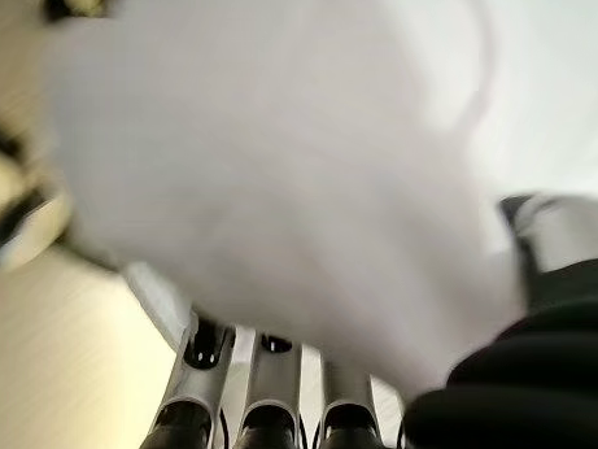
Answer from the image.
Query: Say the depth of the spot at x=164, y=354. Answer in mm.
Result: Around 425 millimeters
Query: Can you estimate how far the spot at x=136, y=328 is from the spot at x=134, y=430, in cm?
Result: Around 10.3 centimeters
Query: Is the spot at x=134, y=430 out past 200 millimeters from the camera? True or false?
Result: True
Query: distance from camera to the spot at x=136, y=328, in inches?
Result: Around 16.7 inches
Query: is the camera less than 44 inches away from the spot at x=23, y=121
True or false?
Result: True
